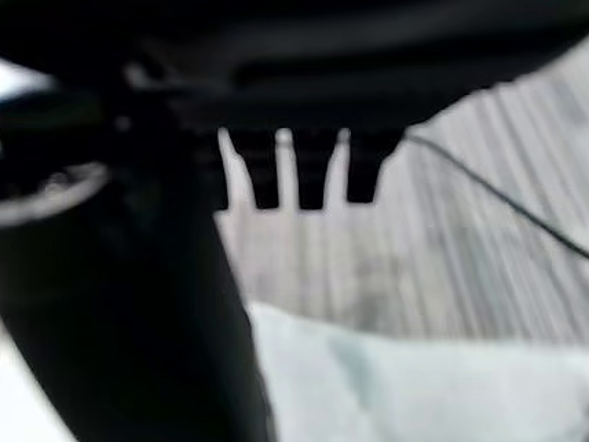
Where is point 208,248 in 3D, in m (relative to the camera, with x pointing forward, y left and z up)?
(0.082, 0.017, -0.005)

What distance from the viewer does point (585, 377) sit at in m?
0.257

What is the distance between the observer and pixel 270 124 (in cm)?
7.2

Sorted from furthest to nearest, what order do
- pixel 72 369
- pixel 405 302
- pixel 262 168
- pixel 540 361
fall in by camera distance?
pixel 405 302, pixel 540 361, pixel 262 168, pixel 72 369

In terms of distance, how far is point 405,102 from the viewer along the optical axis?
0.222 ft

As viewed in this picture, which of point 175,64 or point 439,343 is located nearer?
point 175,64

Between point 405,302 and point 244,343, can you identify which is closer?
point 244,343

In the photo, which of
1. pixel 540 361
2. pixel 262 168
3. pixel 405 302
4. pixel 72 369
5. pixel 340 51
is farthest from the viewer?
pixel 405 302

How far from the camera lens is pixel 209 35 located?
0.052 meters

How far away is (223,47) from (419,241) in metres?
0.322

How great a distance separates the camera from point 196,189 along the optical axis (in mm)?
79

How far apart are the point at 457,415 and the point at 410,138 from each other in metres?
0.250

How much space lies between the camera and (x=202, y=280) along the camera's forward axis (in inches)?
3.19

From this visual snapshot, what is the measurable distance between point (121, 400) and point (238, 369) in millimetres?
24

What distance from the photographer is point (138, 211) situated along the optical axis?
7.0 centimetres

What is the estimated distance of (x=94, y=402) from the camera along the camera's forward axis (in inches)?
3.17

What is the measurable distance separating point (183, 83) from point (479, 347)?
294 millimetres

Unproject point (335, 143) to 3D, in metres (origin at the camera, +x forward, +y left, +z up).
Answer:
(0.108, -0.011, 0.020)

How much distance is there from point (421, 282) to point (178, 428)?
274 mm

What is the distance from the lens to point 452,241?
339mm

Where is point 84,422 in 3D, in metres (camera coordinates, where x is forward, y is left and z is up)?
(0.083, 0.041, -0.039)

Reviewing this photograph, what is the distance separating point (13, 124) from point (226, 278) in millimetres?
45

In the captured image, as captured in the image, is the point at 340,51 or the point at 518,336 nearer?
the point at 340,51
